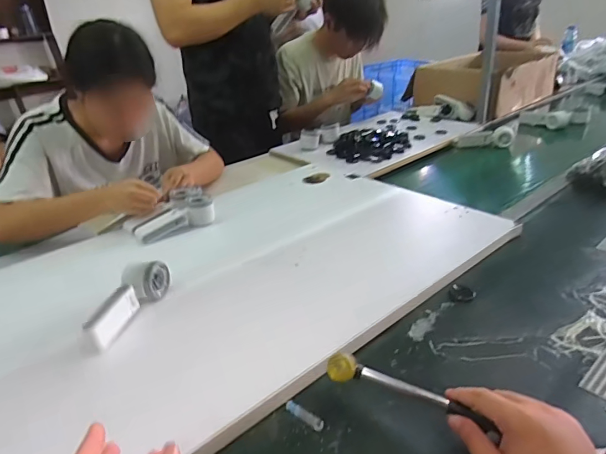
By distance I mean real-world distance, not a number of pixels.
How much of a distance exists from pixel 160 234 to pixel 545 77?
4.859 ft

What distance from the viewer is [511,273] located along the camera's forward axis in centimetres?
71.2

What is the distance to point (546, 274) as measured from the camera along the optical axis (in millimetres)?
703

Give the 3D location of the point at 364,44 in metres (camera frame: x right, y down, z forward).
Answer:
(0.205, -0.608, 1.449)

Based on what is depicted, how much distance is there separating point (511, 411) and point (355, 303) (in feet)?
1.082

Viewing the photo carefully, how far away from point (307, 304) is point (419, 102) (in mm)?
1139

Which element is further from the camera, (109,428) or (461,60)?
(461,60)

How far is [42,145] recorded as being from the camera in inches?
37.52

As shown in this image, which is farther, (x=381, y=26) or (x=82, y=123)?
(x=381, y=26)

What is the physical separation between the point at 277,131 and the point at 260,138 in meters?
0.084

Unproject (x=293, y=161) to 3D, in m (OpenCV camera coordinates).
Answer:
(-0.029, -0.195, 1.304)

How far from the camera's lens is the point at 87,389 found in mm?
612

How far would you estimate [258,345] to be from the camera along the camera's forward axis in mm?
725

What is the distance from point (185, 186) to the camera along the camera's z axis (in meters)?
0.984

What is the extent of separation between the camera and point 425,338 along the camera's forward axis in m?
0.606

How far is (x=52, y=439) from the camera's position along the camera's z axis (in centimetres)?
56.0

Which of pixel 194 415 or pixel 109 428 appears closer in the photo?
pixel 109 428

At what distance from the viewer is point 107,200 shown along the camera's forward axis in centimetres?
87.3

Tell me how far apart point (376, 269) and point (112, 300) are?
0.401 m

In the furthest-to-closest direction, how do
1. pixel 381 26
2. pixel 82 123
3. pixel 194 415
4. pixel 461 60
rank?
pixel 461 60, pixel 381 26, pixel 82 123, pixel 194 415

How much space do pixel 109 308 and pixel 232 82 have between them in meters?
0.911

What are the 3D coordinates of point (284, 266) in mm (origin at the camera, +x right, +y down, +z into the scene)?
(-32, 67, 742)

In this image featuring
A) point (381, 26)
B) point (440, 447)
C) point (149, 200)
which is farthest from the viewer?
point (381, 26)
